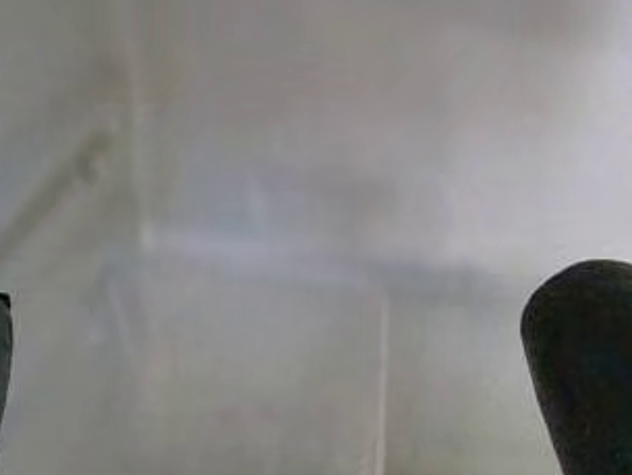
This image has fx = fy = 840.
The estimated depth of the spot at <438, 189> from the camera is 32.9 centimetres.
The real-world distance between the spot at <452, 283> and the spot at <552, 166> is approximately 6.1 centimetres.
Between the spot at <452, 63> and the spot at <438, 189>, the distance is 4.9 centimetres.
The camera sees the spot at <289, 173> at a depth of 33.5 centimetres.
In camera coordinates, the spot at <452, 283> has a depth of 34.6 centimetres.
